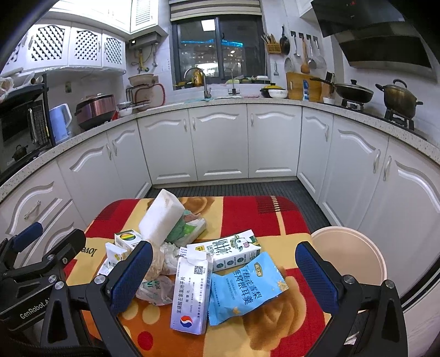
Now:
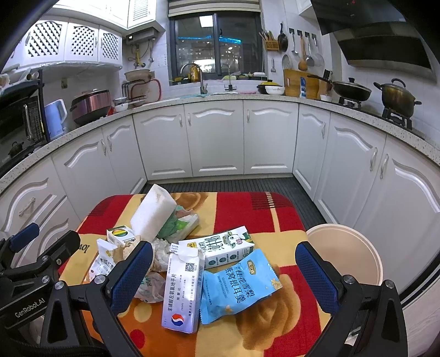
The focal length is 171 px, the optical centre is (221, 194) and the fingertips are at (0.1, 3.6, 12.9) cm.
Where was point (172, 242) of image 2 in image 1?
[181, 245]
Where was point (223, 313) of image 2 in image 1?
[231, 314]
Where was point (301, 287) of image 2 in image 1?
[306, 289]
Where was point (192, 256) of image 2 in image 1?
[200, 259]
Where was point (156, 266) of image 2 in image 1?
[164, 269]
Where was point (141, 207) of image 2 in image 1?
[150, 211]
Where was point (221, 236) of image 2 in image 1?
[228, 239]
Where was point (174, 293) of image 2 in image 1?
[183, 295]
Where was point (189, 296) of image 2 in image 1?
[198, 299]
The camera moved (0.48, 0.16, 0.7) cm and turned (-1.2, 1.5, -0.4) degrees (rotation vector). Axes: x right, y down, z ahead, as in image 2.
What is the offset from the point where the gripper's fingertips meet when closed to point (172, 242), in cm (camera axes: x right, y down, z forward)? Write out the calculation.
Same point in image 1: (181, 245)
Lens distortion: small
Without the rotation = (181, 245) rotated by (1.2, -1.5, 0.4) degrees = (176, 241)
Shift in x = 176 - 172 = 4 px, too small to triangulate
Depth ≈ 29.4 cm
Right of the camera ≈ -8.8 cm
Down from the camera ≈ 8.6 cm
Offset = (right, down, depth) - fingertips = (-8.8, 8.6, 29.4) - (0.1, 3.6, 12.9) = (-8.9, 5.0, 16.5) cm
Between the fingers? no
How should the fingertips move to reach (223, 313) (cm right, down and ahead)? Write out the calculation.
Same point in image 1: (231, 314)
Lens distortion: too large to triangulate
Depth ≈ 18.3 cm
Right of the camera ≈ 0.3 cm
Down from the camera ≈ 15.4 cm
Offset = (right, down, depth) - fingertips = (0.3, 15.4, 18.3) - (0.1, 3.6, 12.9) = (0.2, 11.8, 5.4) cm
Between the fingers? no
